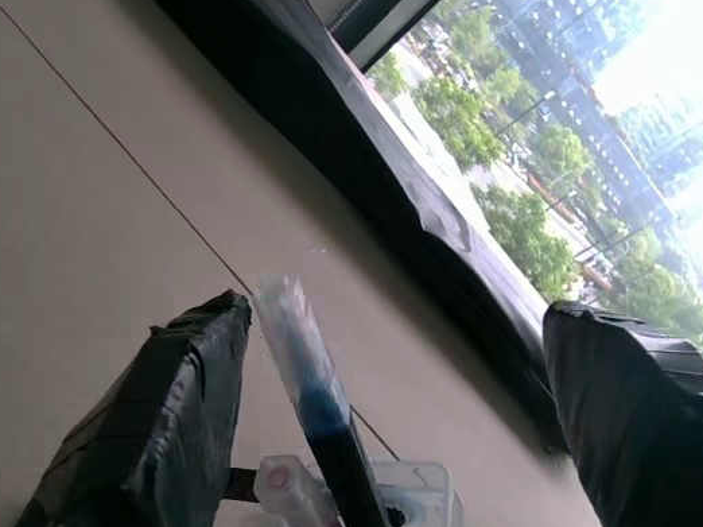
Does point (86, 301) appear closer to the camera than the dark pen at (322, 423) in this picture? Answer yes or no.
No.

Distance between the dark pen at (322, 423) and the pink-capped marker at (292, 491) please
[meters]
Between the dark pen at (322, 423) and the pink-capped marker at (292, 491), the distance is 0.016 m.

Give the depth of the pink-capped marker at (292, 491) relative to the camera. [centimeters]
The camera sees the pink-capped marker at (292, 491) at a depth of 10.1 cm.

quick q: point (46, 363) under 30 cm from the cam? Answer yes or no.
Yes.

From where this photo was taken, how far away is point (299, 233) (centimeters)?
Looking through the camera, point (299, 233) is about 31.9 cm away.

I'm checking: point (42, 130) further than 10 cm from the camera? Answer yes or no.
Yes.

